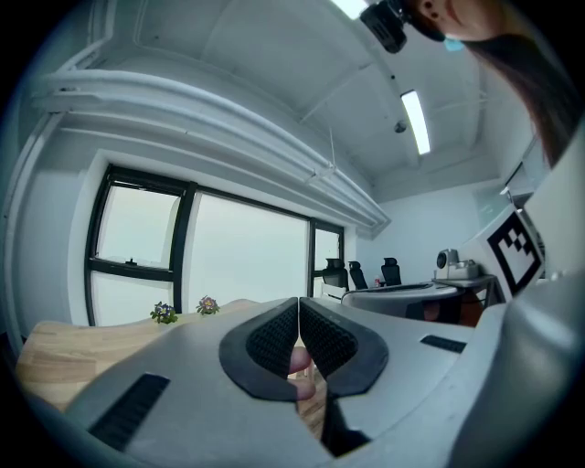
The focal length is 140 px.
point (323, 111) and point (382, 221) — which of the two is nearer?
point (323, 111)

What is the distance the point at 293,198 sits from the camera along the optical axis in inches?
64.72

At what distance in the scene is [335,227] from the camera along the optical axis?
258.5cm

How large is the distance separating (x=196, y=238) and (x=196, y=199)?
0.388 meters

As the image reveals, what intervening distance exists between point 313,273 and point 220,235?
1402 millimetres

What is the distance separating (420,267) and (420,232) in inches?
28.18

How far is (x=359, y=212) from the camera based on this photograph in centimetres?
244.3

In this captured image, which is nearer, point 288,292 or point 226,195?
point 226,195

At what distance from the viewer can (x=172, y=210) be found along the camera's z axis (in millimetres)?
1045

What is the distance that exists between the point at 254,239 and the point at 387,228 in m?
2.905

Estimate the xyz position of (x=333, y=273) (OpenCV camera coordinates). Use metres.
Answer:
(0.531, 0.583, 1.847)

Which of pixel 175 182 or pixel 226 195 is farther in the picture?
pixel 226 195

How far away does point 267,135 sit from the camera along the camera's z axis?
898 millimetres

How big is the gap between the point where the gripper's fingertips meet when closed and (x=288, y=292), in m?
1.886

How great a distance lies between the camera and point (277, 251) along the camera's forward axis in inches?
70.91

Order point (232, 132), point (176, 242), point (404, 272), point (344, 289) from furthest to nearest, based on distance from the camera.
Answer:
1. point (404, 272)
2. point (344, 289)
3. point (176, 242)
4. point (232, 132)

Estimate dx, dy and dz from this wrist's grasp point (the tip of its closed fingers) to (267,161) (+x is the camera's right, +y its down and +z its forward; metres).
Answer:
(-0.265, -0.709, 1.064)

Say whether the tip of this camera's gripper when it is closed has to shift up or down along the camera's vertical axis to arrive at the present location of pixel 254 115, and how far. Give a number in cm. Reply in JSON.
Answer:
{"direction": "up", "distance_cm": 85.3}

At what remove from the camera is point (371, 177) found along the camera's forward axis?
324.1 cm

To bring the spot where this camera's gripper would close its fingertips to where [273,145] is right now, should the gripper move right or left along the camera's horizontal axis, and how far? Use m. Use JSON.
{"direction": "left", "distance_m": 0.186}

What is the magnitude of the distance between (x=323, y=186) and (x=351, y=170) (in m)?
1.453

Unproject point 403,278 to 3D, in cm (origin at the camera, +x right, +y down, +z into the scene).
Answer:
(227.9, 97.3, 238.4)

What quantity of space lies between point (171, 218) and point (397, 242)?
378.9cm

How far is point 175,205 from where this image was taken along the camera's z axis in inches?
41.86

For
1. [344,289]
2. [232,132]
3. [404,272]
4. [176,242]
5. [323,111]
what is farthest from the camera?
[404,272]

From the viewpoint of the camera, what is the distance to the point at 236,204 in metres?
1.517

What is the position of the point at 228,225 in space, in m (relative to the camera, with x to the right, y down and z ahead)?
(-0.745, -0.077, 1.437)
